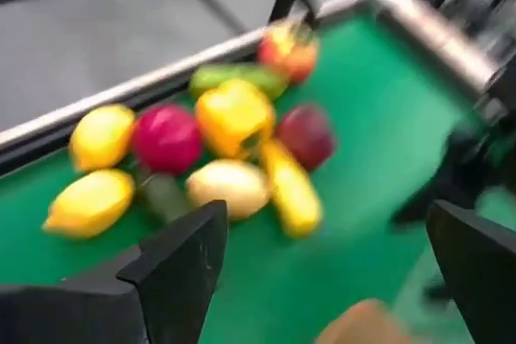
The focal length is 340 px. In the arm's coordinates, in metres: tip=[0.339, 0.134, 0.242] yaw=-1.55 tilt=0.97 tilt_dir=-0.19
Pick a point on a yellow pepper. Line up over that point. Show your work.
Yellow pepper: pixel (235, 115)
Spot straight below the gripper: (231, 325)
Offset right in the image ≈ -0.026 m
Offset up in the image ≈ 0.189 m
Image right, in the arm's axes = (cos(yaw), sin(yaw)) = (cos(-1.55), sin(-1.55)) = (0.021, -1.000)
Image up, in the arm's axes = (-sin(yaw), cos(yaw)) = (1.000, 0.021)
Move = offset right * image right + offset up * image up = -0.026 * (0.021, -1.000) + 0.189 * (1.000, 0.021) = (0.188, 0.030) m
New position = tip + move = (0.339, 0.134) + (0.188, 0.030) = (0.527, 0.164) m
Distance to move = sqrt(0.188^2 + 0.030^2) = 0.190 m
Lined up to begin with (within 0.02 m)? 0.190 >= 0.02, so no
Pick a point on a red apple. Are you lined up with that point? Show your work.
Red apple: pixel (167, 137)
Spot straight below the gripper: (231, 325)
Offset right in the image ≈ -0.088 m
Offset up in the image ≈ 0.155 m
Image right, in the arm's axes = (cos(yaw), sin(yaw)) = (cos(-1.55), sin(-1.55)) = (0.021, -1.000)
Image up, in the arm's axes = (-sin(yaw), cos(yaw)) = (1.000, 0.021)
Move = offset right * image right + offset up * image up = -0.088 * (0.021, -1.000) + 0.155 * (1.000, 0.021) = (0.153, 0.091) m
New position = tip + move = (0.339, 0.134) + (0.153, 0.091) = (0.492, 0.225) m
Distance to move = sqrt(0.153^2 + 0.091^2) = 0.178 m
Lined up (within 0.02 m)? 0.178 >= 0.02, so no
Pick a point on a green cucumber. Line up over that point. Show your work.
Green cucumber: pixel (211, 75)
Spot straight below the gripper: (231, 325)
Offset right in the image ≈ -0.061 m
Offset up in the image ≈ 0.263 m
Image right, in the arm's axes = (cos(yaw), sin(yaw)) = (cos(-1.55), sin(-1.55)) = (0.021, -1.000)
Image up, in the arm's axes = (-sin(yaw), cos(yaw)) = (1.000, 0.021)
Move = offset right * image right + offset up * image up = -0.061 * (0.021, -1.000) + 0.263 * (1.000, 0.021) = (0.262, 0.067) m
New position = tip + move = (0.339, 0.134) + (0.262, 0.067) = (0.601, 0.201) m
Distance to move = sqrt(0.262^2 + 0.067^2) = 0.270 m
Lined up to begin with (within 0.02 m)? 0.270 >= 0.02, so no
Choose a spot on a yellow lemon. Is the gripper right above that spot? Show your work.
Yellow lemon: pixel (102, 136)
Spot straight below the gripper: (231, 325)
Offset right in the image ≈ -0.145 m
Offset up in the image ≈ 0.149 m
Image right, in the arm's axes = (cos(yaw), sin(yaw)) = (cos(-1.55), sin(-1.55)) = (0.021, -1.000)
Image up, in the arm's axes = (-sin(yaw), cos(yaw)) = (1.000, 0.021)
Move = offset right * image right + offset up * image up = -0.145 * (0.021, -1.000) + 0.149 * (1.000, 0.021) = (0.146, 0.148) m
New position = tip + move = (0.339, 0.134) + (0.146, 0.148) = (0.485, 0.282) m
Distance to move = sqrt(0.146^2 + 0.148^2) = 0.208 m
Lined up (within 0.02 m)? 0.208 >= 0.02, so no
